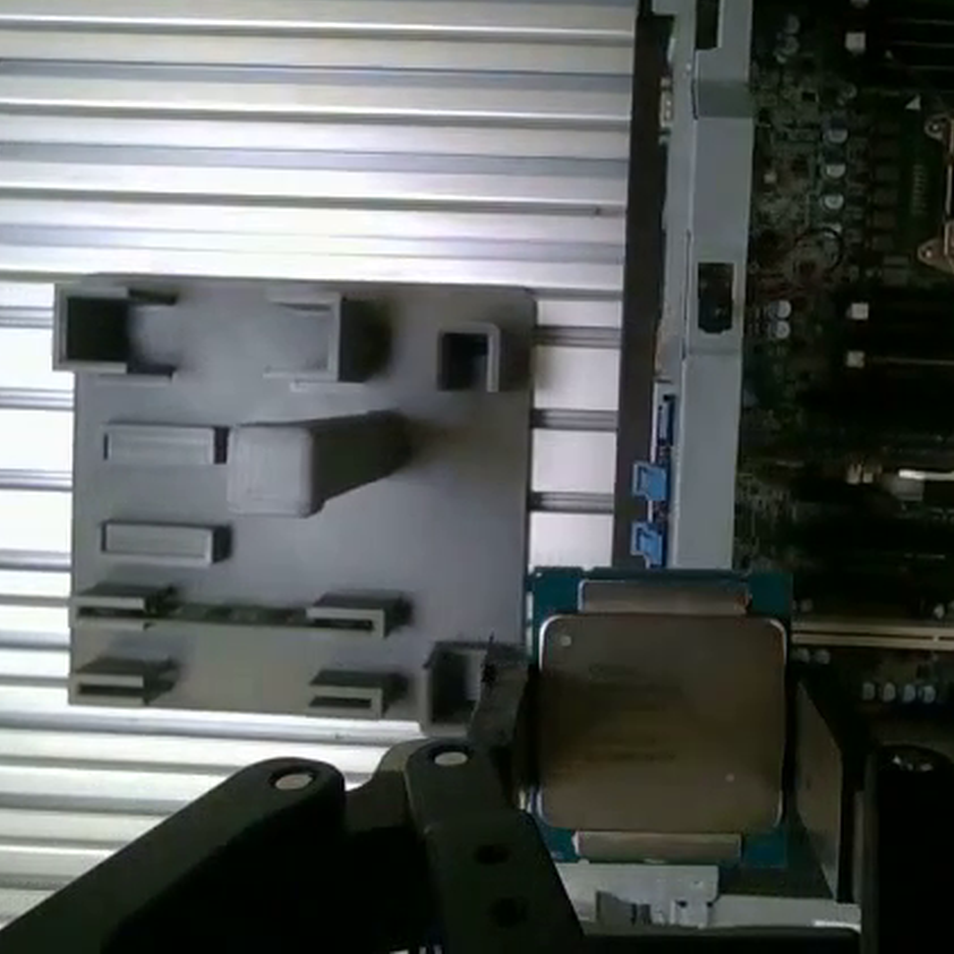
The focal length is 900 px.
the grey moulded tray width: 21.7 centimetres
